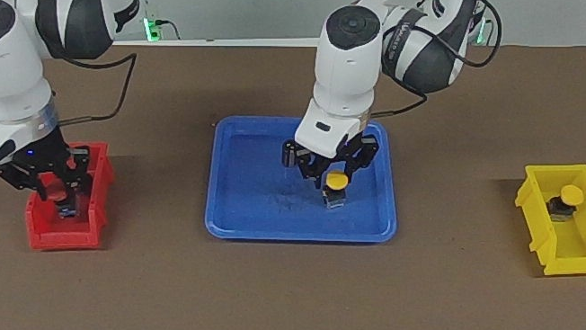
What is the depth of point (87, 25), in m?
0.71
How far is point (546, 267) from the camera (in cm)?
92.4
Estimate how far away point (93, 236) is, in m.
0.93
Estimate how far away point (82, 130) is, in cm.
109.8
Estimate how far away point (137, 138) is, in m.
1.09
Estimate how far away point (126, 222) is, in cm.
97.9
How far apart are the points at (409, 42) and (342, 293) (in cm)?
42.4
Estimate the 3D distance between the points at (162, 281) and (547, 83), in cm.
89.5
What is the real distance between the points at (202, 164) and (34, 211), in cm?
30.3
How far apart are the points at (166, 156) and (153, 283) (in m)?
0.26
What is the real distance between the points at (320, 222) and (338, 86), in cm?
33.2
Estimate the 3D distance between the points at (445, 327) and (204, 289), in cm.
39.5
